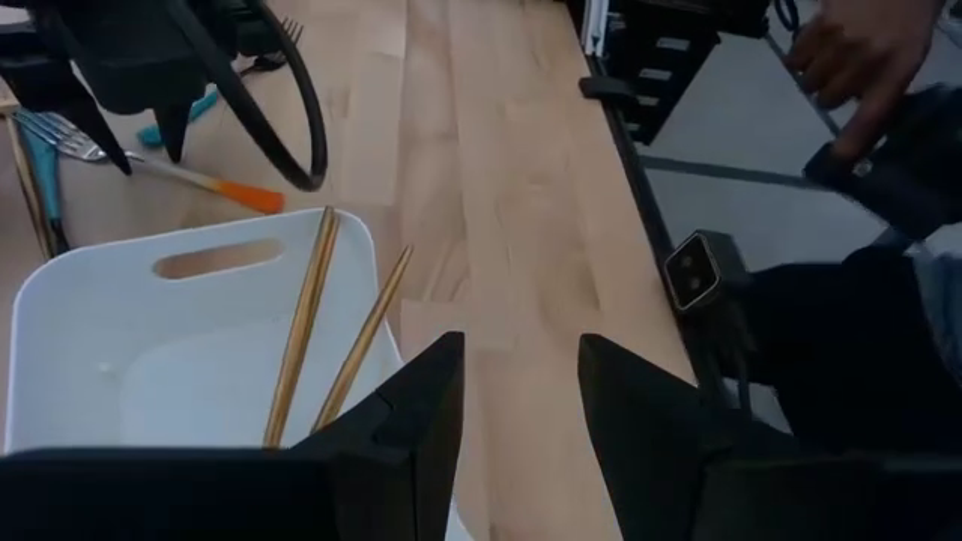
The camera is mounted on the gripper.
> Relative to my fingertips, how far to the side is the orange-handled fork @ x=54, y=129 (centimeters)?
Around 30.3 centimeters left.
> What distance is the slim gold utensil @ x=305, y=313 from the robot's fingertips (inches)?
The gap is 5.7 inches.
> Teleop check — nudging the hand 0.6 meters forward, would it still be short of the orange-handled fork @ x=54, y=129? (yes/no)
No.
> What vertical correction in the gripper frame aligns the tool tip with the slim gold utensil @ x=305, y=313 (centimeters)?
It's 3.6 centimeters down in the gripper's frame.
